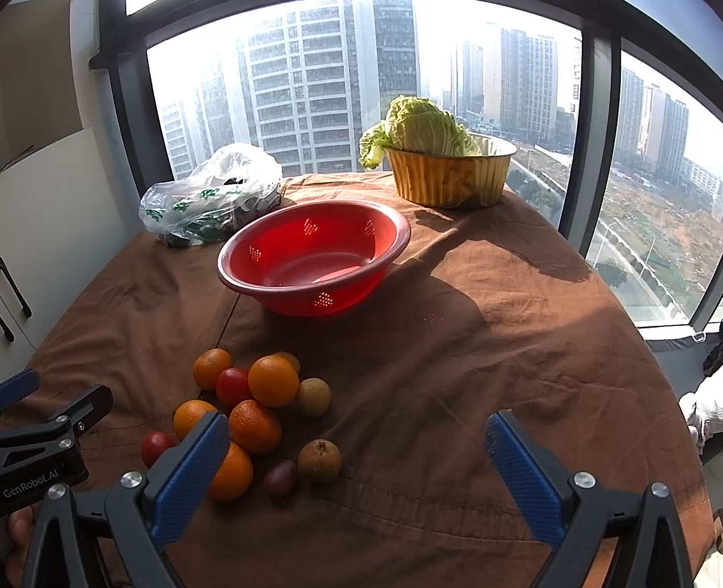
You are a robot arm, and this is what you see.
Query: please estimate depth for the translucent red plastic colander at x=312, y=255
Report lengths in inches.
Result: 15 in
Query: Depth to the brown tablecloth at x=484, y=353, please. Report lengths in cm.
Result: 24 cm
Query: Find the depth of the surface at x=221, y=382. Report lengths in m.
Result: 0.21 m
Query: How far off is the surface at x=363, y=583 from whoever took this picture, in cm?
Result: 12 cm
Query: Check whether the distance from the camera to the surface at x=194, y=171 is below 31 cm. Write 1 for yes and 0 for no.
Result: 0
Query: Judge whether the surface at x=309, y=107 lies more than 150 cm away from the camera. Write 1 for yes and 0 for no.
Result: 0
